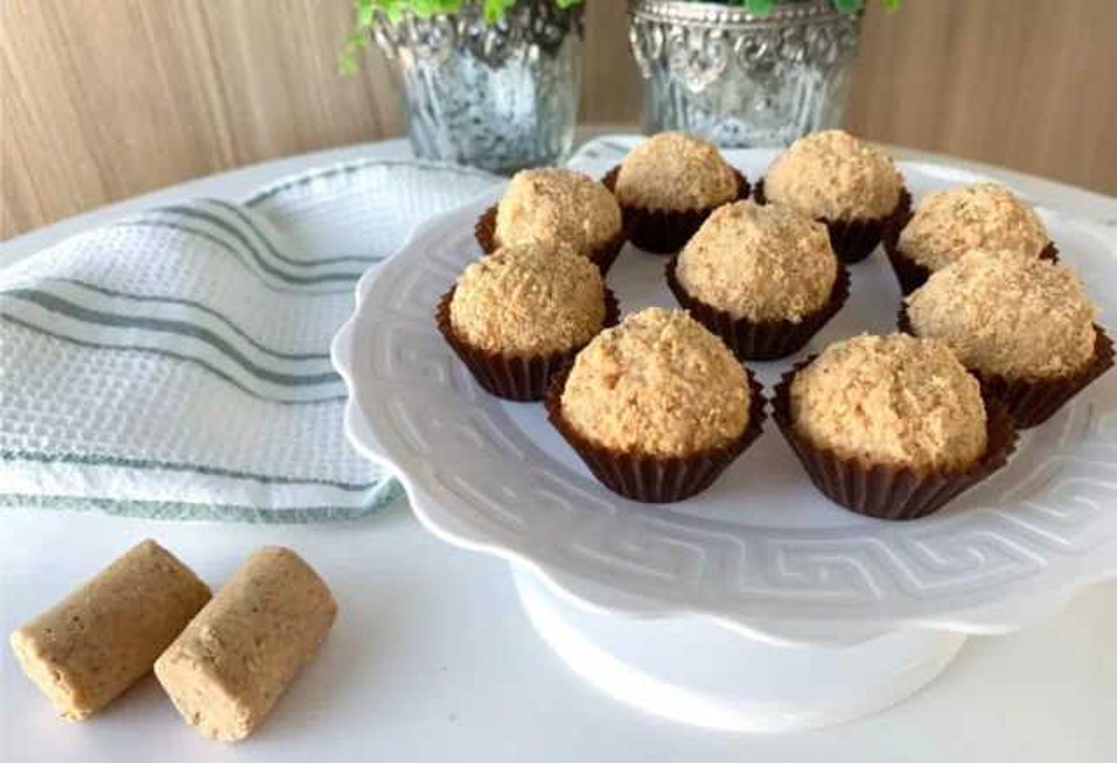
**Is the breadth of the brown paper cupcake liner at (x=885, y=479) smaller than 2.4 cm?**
no

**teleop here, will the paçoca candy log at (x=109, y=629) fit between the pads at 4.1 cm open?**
yes

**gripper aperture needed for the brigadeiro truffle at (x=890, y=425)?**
4.4 cm

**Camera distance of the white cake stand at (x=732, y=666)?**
29.2 cm

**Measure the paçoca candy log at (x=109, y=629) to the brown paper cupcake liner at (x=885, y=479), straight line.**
14.8 cm

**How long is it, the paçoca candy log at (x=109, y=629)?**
3.7 cm

